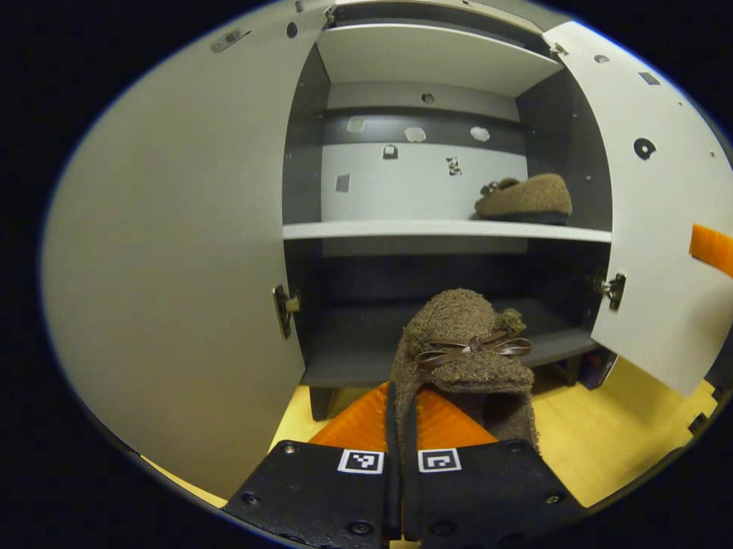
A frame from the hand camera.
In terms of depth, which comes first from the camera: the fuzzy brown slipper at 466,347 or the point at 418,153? fuzzy brown slipper at 466,347
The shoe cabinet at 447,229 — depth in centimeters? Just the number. 24.0
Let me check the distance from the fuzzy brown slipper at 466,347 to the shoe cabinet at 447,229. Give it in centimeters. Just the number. 15.4
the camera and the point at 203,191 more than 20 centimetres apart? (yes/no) No
